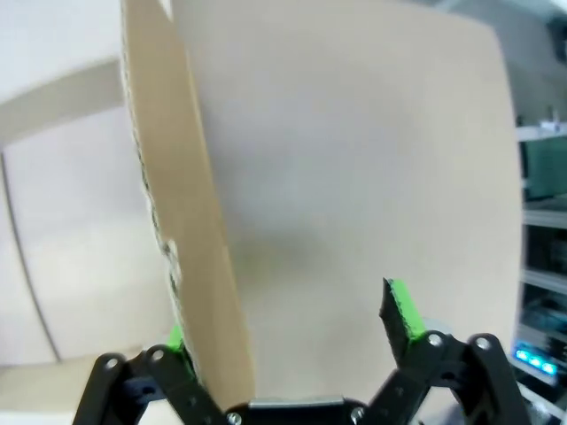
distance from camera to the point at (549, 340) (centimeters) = 105.8
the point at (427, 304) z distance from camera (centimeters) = 37.2
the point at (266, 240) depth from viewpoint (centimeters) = 32.1
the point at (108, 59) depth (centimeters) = 26.5
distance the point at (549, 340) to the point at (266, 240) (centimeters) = 155.7
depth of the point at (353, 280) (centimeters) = 34.6
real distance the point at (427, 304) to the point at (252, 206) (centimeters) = 25.0
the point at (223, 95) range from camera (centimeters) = 29.9
